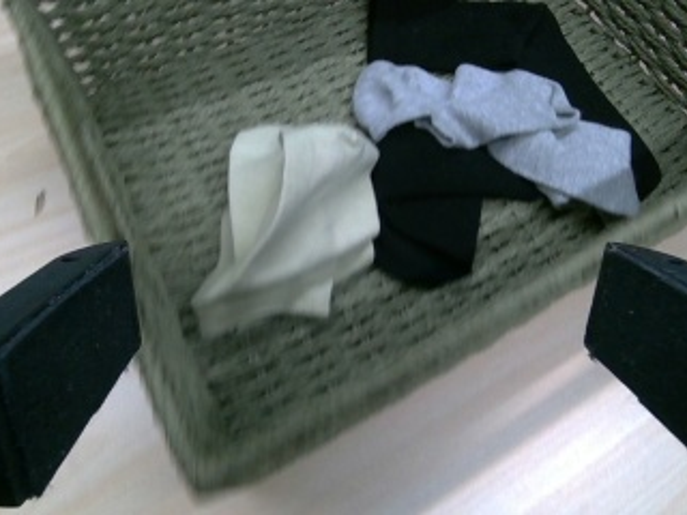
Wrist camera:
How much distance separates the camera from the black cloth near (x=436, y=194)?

around 27.7 centimeters

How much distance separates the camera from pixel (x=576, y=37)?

around 36.4 centimeters

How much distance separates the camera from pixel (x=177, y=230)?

around 26.5 centimeters

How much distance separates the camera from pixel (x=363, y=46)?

around 33.7 centimeters

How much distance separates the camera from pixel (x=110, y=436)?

around 22.4 centimeters

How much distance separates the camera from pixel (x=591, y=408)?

around 25.4 centimeters

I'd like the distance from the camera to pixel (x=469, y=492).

around 23.1 centimeters

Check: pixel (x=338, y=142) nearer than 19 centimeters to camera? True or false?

false

